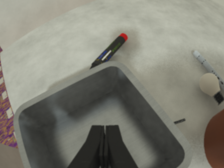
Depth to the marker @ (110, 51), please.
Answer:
0.217 meters.
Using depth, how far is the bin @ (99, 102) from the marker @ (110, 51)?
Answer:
0.090 meters.
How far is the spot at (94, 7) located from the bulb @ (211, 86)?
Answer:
0.366 meters.
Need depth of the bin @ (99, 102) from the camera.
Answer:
0.181 meters.
